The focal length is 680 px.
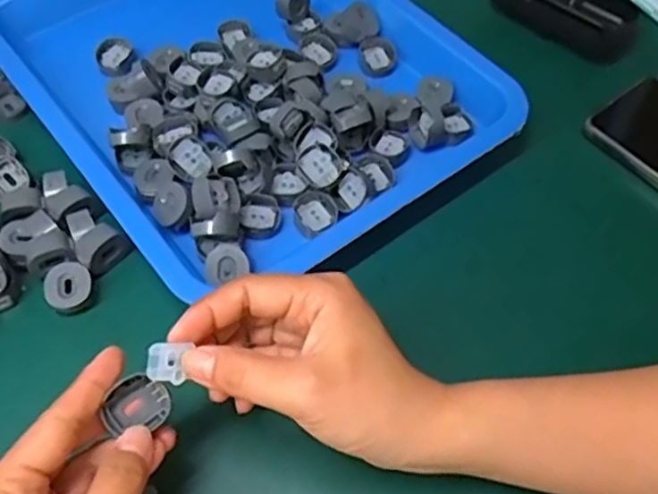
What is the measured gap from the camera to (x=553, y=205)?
1.519 feet

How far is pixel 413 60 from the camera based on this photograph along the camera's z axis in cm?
49.5

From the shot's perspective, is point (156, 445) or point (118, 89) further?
point (118, 89)

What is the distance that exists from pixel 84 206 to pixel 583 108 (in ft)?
1.090

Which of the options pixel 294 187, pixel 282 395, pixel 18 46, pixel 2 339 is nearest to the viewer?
pixel 282 395

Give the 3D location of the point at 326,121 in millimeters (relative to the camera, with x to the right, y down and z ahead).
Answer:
(-1, -80, 435)

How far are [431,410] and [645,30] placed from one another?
1.266ft

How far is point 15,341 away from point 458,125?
11.99 inches

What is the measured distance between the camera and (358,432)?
0.281 meters

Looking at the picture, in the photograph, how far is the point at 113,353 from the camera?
29.7cm

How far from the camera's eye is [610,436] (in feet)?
0.962

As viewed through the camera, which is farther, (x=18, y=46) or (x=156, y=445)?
(x=18, y=46)

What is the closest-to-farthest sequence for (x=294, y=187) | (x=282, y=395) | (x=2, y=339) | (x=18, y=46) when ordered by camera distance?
1. (x=282, y=395)
2. (x=2, y=339)
3. (x=294, y=187)
4. (x=18, y=46)

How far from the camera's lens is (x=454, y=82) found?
1.557 feet

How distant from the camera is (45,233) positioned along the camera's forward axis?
0.396 m

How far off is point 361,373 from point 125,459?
100 mm

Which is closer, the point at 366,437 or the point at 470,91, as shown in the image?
the point at 366,437

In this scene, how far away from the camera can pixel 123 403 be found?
0.299 metres

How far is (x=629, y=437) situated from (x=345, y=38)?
336 mm

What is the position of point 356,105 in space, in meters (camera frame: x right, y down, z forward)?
(0.018, -0.093, 0.447)

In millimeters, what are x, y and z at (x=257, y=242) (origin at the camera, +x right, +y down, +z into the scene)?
(-44, -3, 414)

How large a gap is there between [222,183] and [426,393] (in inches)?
7.12

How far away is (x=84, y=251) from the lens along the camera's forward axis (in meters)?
0.393
